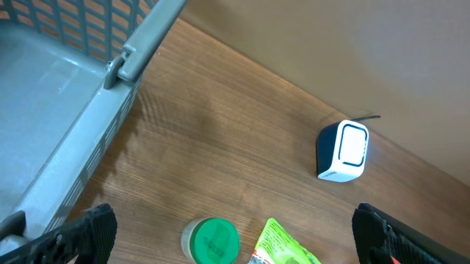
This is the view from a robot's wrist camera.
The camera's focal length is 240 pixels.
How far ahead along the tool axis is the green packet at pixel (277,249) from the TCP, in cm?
Around 21 cm to go.
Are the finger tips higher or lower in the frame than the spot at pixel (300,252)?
The finger tips are higher in the frame.
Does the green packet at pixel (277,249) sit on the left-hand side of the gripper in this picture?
no
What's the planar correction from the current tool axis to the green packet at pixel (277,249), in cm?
Go 7 cm to the right and 29 cm down.
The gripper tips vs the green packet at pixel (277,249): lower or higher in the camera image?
The gripper tips are higher in the camera image.
